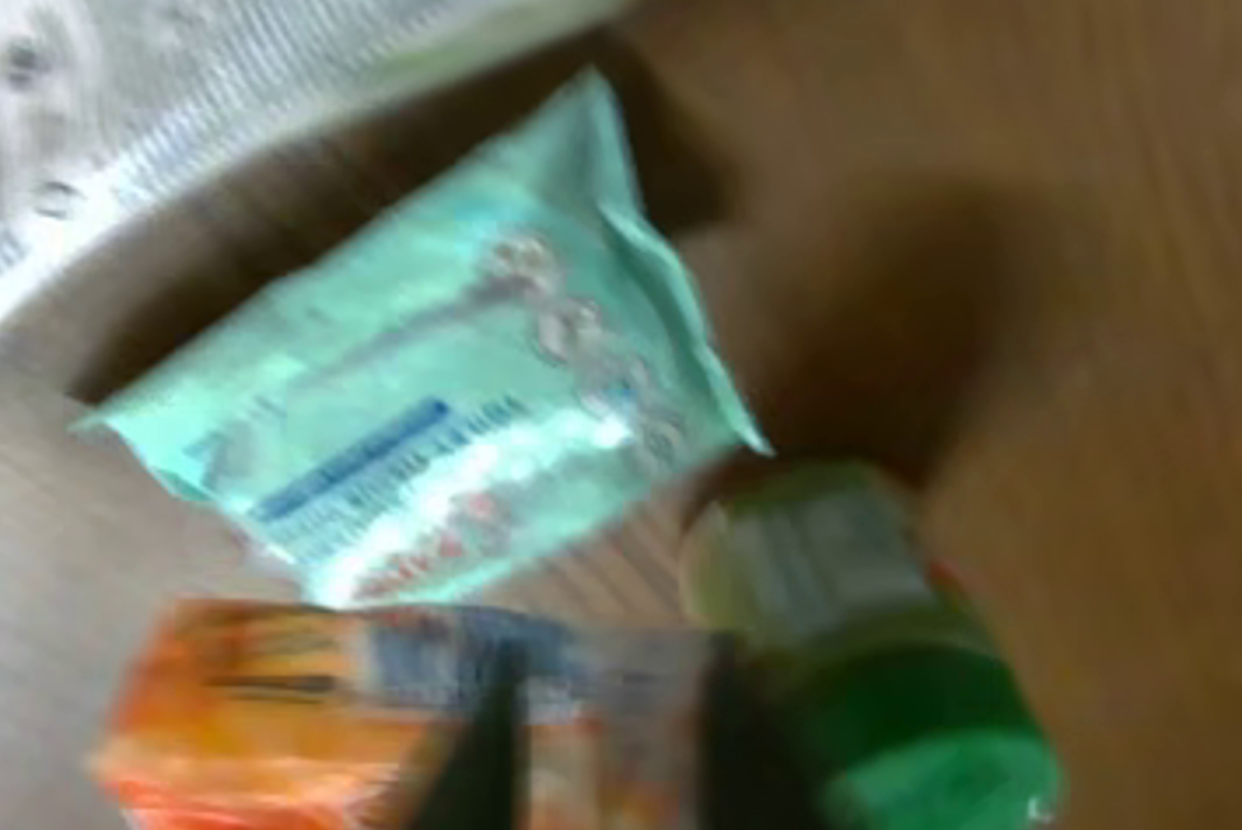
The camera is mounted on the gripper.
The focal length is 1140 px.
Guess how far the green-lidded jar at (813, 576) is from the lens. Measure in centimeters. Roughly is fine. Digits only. 26
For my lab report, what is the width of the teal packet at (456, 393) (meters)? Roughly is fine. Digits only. 0.10
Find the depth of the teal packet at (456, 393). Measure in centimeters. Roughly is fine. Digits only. 21
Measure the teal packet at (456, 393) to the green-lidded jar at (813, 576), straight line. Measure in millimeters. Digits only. 102
